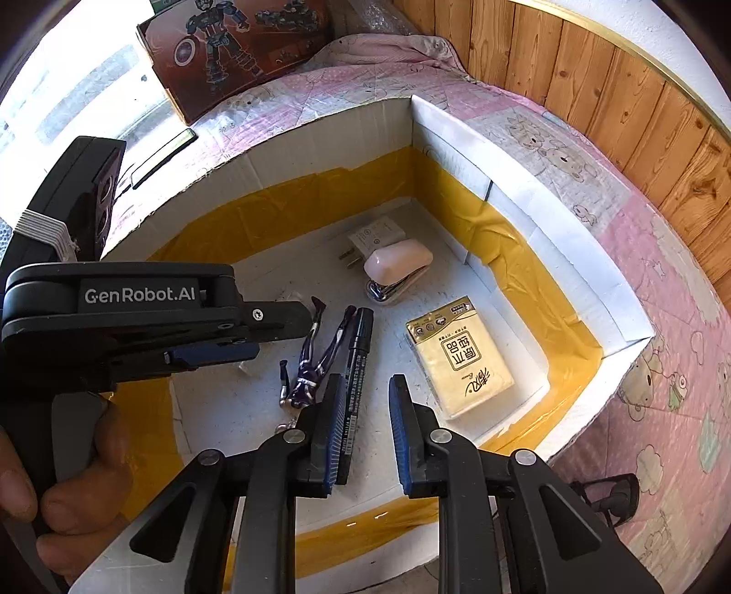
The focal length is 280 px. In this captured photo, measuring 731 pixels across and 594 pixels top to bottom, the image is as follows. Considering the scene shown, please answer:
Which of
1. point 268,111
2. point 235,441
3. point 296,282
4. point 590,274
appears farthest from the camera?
point 268,111

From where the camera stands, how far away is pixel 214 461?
0.209 feet

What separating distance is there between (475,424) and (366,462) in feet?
0.276

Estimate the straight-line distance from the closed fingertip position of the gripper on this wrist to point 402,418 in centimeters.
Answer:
4.2

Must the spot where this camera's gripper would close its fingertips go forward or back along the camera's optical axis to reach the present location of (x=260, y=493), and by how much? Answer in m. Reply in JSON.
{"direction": "back", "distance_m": 0.076}

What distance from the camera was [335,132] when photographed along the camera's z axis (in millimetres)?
168

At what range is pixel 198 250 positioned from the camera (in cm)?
19.1

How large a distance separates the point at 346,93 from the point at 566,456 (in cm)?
59.0

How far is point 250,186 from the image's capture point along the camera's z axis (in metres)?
0.172

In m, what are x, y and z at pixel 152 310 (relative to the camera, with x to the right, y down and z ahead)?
(-0.060, 0.000, 0.063)

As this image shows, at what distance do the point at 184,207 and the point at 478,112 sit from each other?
433 mm

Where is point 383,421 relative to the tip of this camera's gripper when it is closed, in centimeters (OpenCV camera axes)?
(1.2, 4.5, 6.5)

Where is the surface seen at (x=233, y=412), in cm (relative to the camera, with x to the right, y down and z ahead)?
(-11.1, 8.6, 20.7)

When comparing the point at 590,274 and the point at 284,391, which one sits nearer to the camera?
the point at 590,274

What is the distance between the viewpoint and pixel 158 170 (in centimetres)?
39.1

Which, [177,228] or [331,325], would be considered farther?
[331,325]

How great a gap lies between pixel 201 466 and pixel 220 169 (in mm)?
167

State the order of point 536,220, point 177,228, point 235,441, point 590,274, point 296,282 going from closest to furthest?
1. point 590,274
2. point 536,220
3. point 177,228
4. point 235,441
5. point 296,282

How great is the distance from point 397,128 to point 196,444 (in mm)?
314

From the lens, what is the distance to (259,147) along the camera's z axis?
0.492 feet

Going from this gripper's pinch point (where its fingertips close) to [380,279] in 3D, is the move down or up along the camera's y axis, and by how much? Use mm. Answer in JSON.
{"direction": "up", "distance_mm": 58}

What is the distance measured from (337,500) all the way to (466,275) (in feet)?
0.689

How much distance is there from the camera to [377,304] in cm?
23.0

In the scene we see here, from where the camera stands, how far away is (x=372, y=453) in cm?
18.6

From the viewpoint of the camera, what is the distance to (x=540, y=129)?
1.041 ft

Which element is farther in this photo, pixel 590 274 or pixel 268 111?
pixel 268 111

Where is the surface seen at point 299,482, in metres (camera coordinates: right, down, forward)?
(-0.018, 0.047, 0.064)
